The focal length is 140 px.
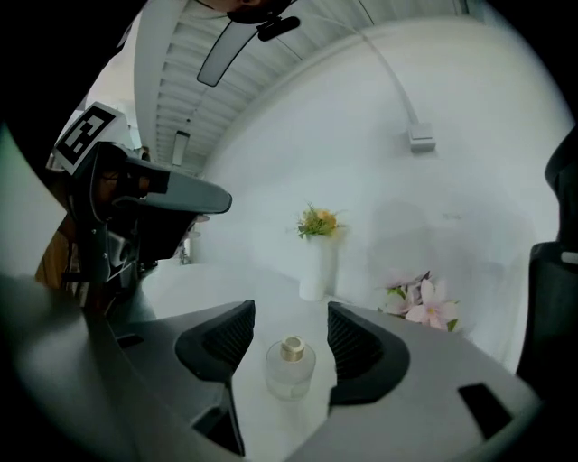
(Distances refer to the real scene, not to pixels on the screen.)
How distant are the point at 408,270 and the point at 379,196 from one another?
0.263 meters

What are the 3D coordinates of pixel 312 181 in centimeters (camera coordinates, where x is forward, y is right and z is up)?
(60.5, 10.5, 22.8)

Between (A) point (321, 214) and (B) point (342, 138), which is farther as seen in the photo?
(B) point (342, 138)

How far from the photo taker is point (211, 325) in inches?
2.45

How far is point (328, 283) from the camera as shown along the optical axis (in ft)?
1.760

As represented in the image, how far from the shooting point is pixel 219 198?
0.120 meters

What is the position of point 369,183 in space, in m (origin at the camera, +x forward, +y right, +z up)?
(0.435, 0.290, 0.171)

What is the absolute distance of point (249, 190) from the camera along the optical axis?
0.969 metres

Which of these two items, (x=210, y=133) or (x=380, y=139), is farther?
(x=210, y=133)

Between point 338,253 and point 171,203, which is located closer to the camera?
point 171,203

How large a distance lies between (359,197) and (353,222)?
96mm

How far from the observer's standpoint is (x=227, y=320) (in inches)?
2.83

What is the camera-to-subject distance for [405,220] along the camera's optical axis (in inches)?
13.99

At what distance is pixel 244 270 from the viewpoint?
90.8 cm

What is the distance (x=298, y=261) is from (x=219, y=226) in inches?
42.45

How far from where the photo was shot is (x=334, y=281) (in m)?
0.517

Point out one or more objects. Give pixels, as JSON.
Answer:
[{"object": "small container", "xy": [290, 366]}]

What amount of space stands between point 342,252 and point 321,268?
4.21 inches
